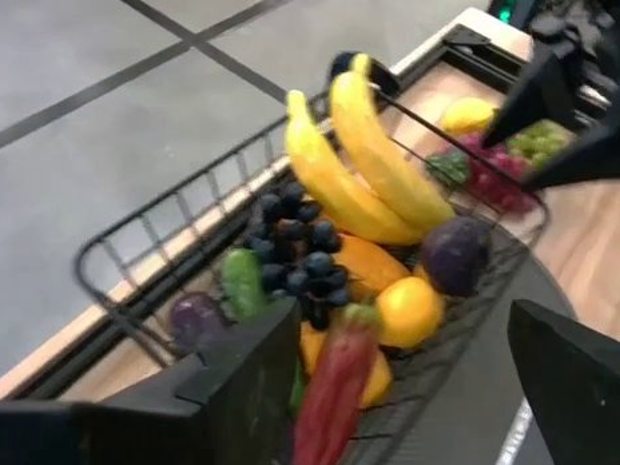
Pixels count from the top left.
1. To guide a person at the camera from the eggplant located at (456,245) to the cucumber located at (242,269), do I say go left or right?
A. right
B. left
B.
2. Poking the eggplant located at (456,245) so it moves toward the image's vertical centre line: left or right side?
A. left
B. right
B.
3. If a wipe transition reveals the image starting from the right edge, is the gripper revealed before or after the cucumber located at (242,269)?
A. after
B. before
B.
